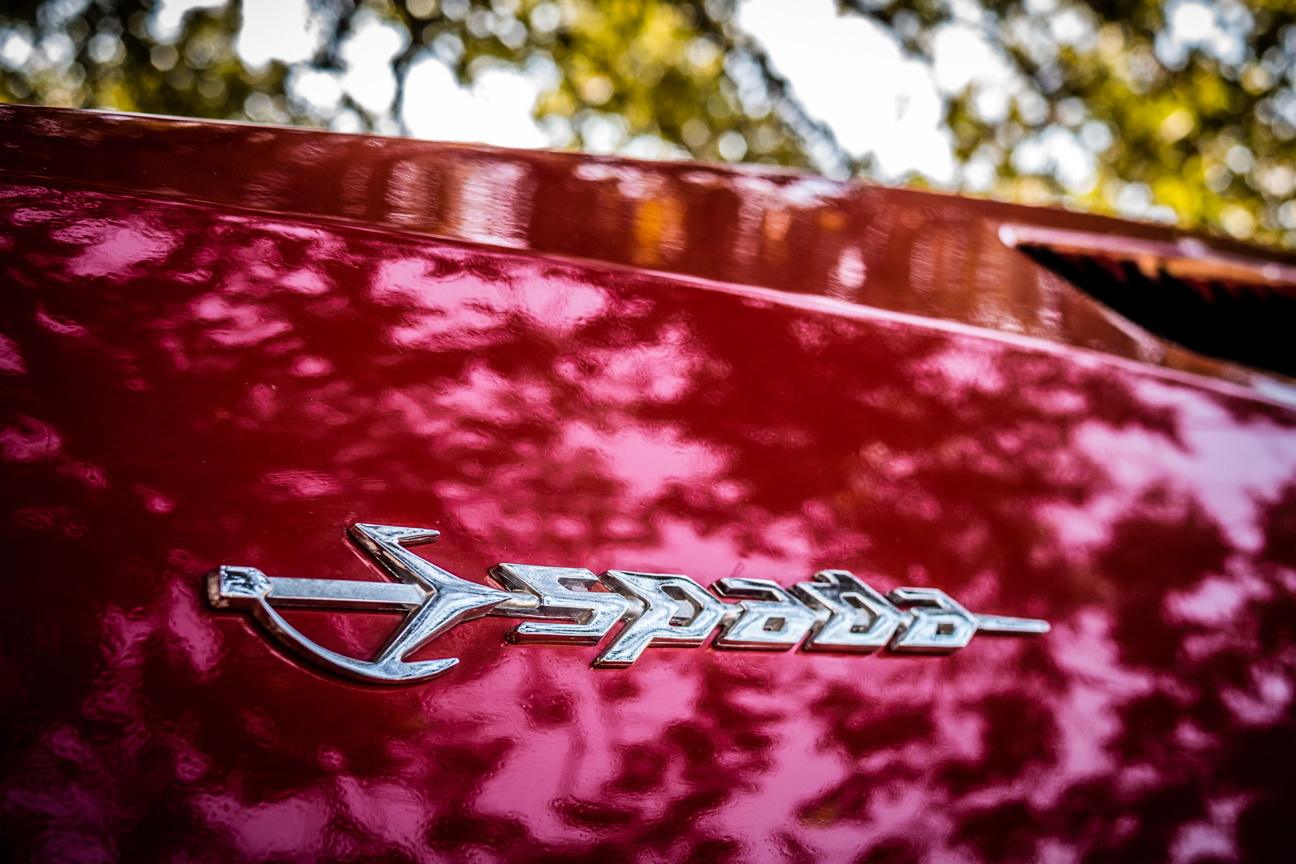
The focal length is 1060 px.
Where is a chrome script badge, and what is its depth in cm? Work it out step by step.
Location: (597, 616)
Edges: (208, 596), (1043, 622)
Size in the image = √((1043 - 208)² + (622 - 596)²) = 835 px
Physical size ≈ 17.0 cm
Depth = focal length · physical size / size in the image = 1060 · 17.0 / 835 = 21.6 cm
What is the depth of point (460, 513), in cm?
21.3
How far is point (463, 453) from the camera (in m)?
0.22
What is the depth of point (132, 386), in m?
0.20
